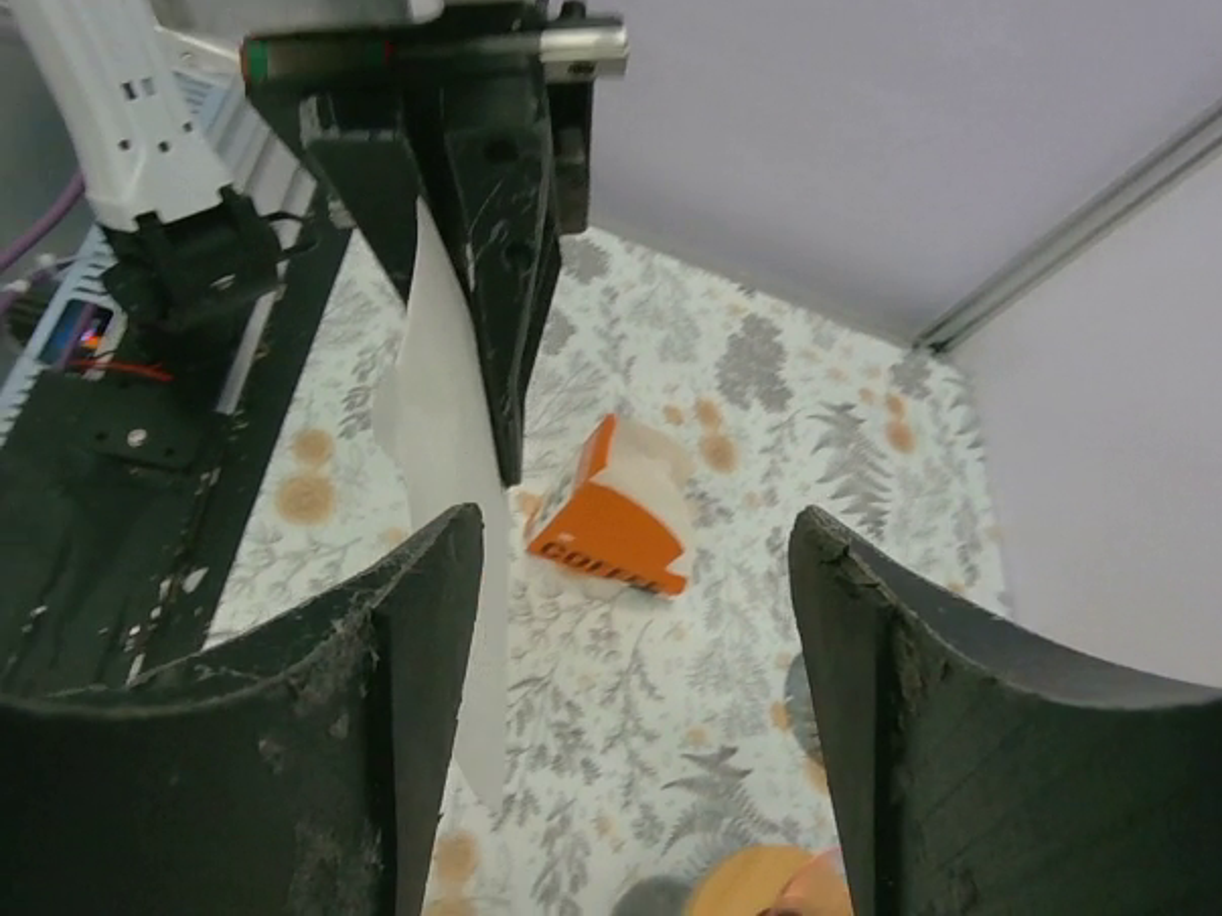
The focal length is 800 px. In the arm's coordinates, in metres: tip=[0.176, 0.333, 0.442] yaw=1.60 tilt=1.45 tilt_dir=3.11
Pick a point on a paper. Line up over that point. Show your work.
Paper: pixel (430, 404)
Going straight down, the gripper lands at: (321, 795)
Error right in the image: about -0.033 m, after correcting for the viewing angle (in raw pixels, the point is right of the landing spot)
Error up in the image: about 0.044 m
Image right, in the arm's axes = (cos(yaw), sin(yaw)) = (cos(1.60), sin(1.60)) = (-0.029, 1.000)
Image up, in the arm's axes = (-sin(yaw), cos(yaw)) = (-1.000, -0.029)
Move = error right * image right + error up * image up = -0.033 * (-0.029, 1.000) + 0.044 * (-1.000, -0.029) = (-0.043, -0.034) m
Goal = tip + move = (0.176, 0.333) + (-0.043, -0.034) = (0.133, 0.299) m
Distance to move = sqrt((-0.043)^2 + (-0.034)^2) = 0.055 m
Already lined up (within 0.02 m)? 0.055 >= 0.02, so no
